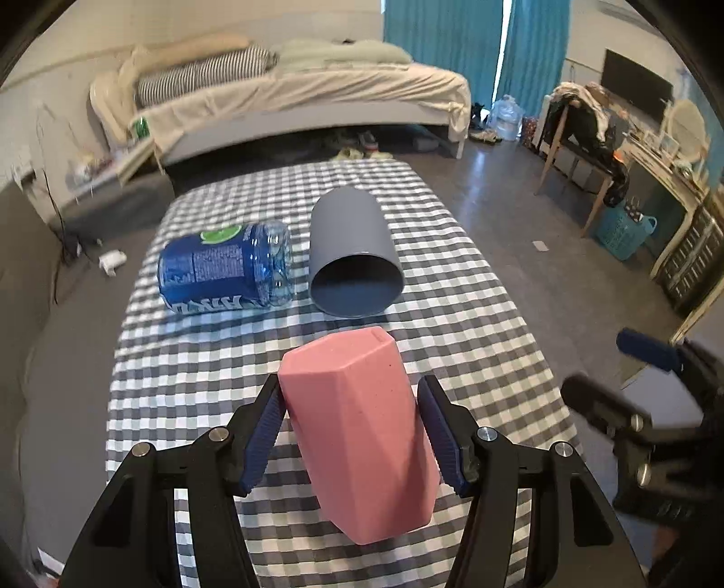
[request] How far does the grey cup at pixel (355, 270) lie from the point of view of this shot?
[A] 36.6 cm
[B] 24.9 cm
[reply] B
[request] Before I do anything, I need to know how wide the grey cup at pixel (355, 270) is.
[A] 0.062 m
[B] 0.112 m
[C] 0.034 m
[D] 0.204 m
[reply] A
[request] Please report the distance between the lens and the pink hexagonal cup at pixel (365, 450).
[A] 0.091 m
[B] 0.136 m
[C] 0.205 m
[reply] A
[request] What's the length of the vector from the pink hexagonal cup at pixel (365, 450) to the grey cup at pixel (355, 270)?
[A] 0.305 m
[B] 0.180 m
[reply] B
